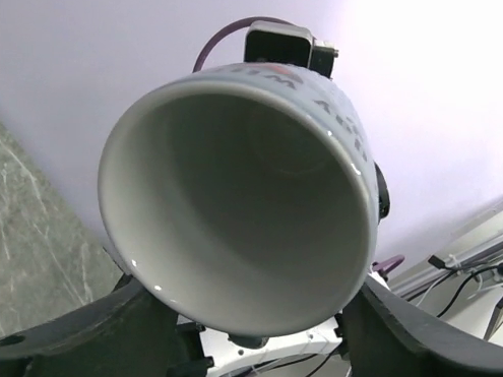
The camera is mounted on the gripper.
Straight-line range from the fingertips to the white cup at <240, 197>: 2.9 centimetres.
